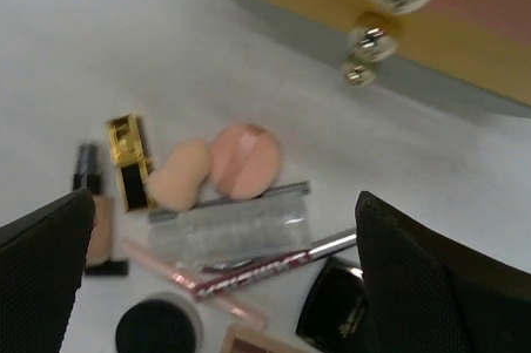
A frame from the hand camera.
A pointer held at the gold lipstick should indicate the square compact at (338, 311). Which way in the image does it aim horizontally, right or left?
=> right
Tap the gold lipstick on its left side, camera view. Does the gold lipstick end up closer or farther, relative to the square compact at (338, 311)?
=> closer
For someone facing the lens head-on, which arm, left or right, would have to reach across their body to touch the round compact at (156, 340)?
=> left
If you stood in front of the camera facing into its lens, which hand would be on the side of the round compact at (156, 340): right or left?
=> right
